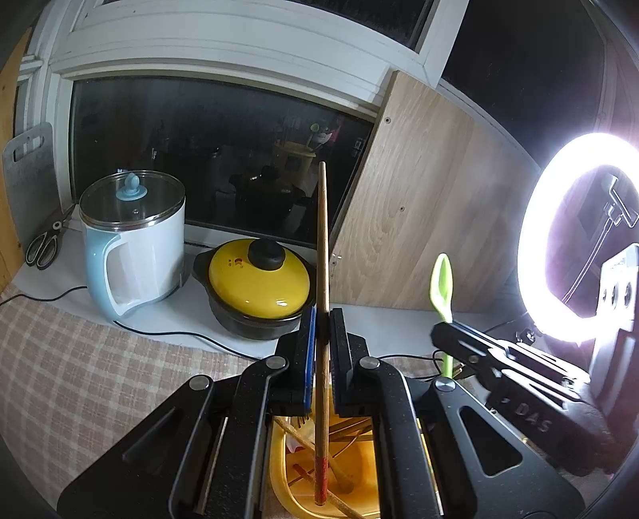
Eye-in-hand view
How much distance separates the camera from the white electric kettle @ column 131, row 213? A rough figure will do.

0.23 m

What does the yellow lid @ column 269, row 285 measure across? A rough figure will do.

0.14 m

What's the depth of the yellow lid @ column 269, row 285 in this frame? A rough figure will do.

0.30 m

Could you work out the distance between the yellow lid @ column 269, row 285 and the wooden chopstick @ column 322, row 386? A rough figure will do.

0.20 m

